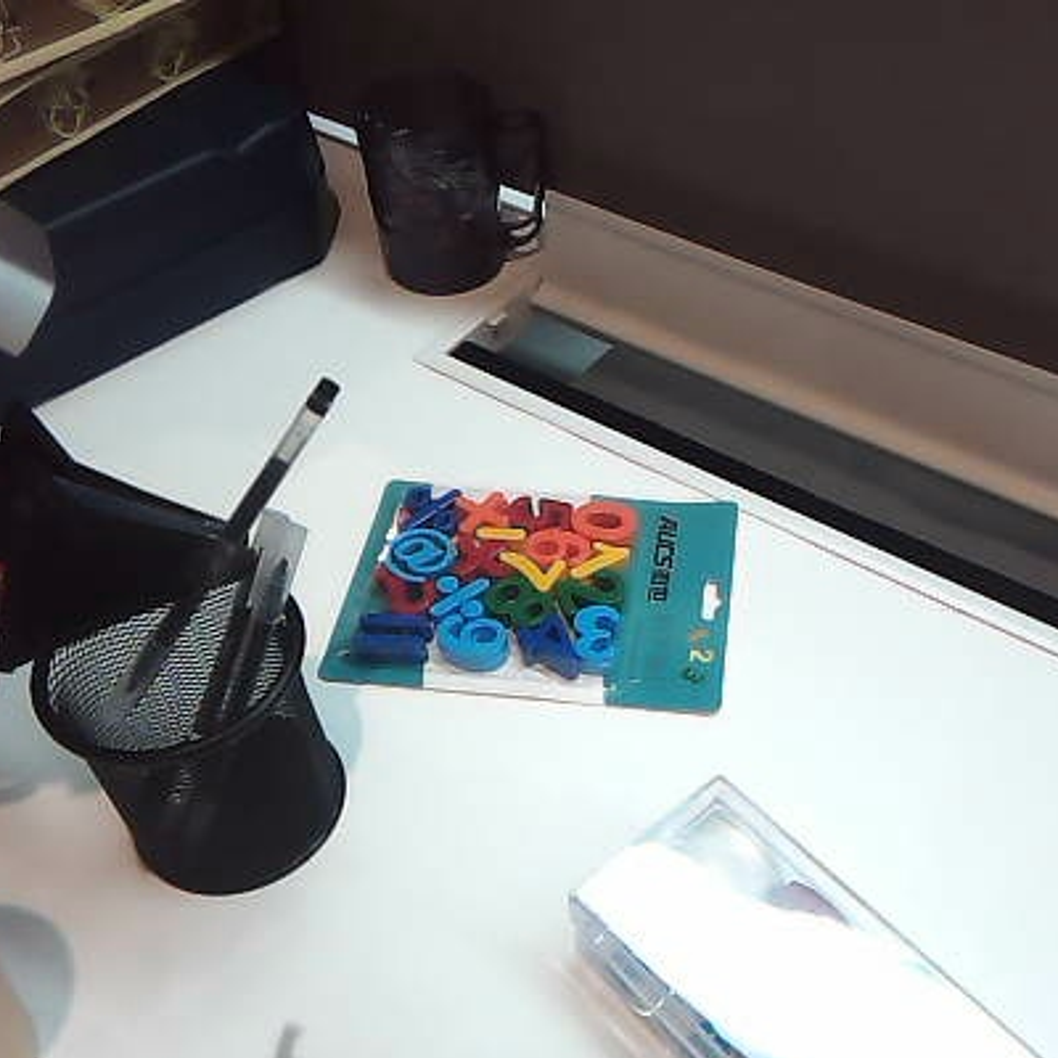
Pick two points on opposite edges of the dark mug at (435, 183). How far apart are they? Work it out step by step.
Actual size ~ 10.1 cm
Edge pixels: (369, 191), (543, 171)
Apparent size = sqrt((543 - 369)**2 + (191 - 171)**2) = 175 px
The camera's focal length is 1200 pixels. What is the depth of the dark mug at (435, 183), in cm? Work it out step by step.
Distance from the camera = focal length * actual size / apparent size = 1200 * 10.1 / 175 = 69.3 cm
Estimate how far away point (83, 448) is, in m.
0.632
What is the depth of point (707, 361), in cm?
67.5
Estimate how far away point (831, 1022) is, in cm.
38.8
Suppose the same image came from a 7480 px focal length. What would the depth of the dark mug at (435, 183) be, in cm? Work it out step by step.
Distance from the camera = focal length * actual size / apparent size = 7480 * 10.1 / 175 = 431.7 cm
